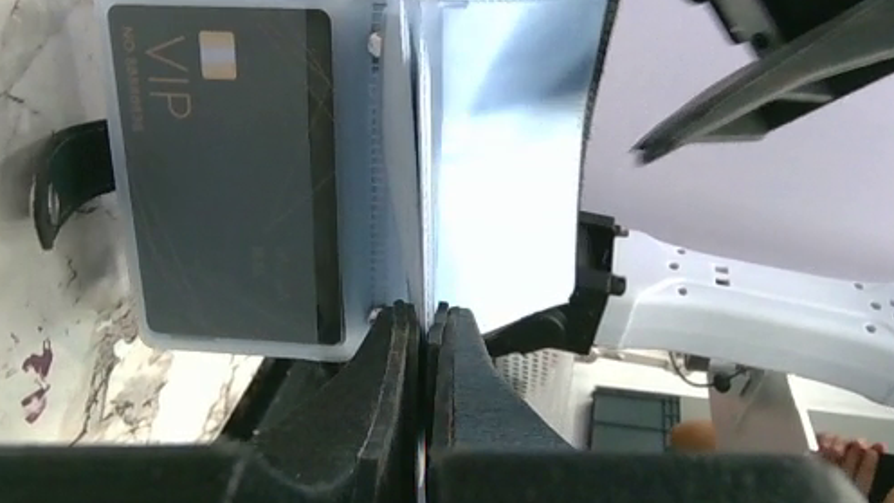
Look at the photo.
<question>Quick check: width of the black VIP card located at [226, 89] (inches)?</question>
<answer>2.0</answer>
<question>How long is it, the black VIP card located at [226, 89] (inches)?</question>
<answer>3.2</answer>
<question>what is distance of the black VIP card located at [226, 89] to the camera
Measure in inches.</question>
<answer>6.6</answer>
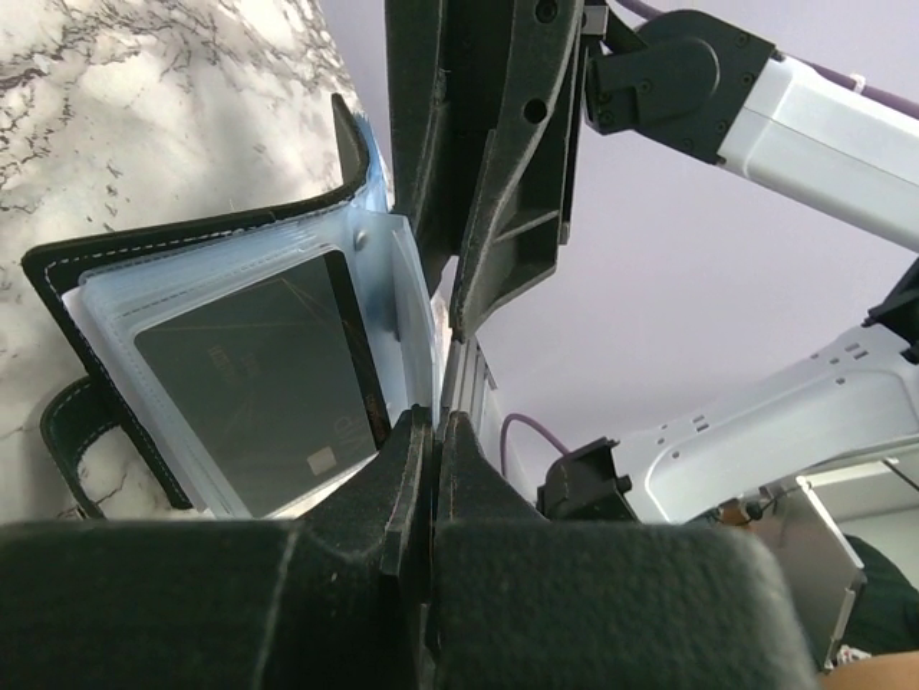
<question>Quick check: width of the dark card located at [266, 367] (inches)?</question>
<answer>2.1</answer>
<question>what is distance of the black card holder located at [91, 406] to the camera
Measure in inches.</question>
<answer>6.8</answer>
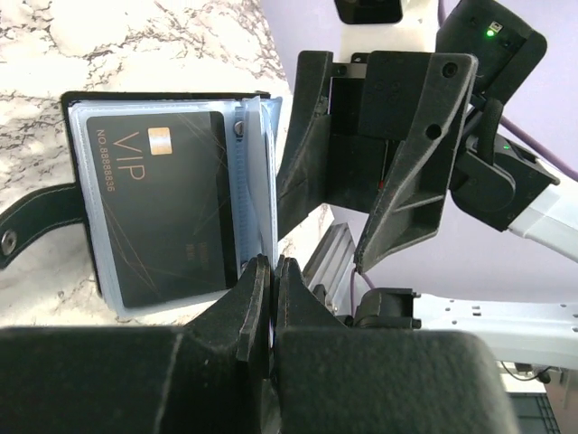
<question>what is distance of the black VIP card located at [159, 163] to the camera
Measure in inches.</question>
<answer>5.7</answer>
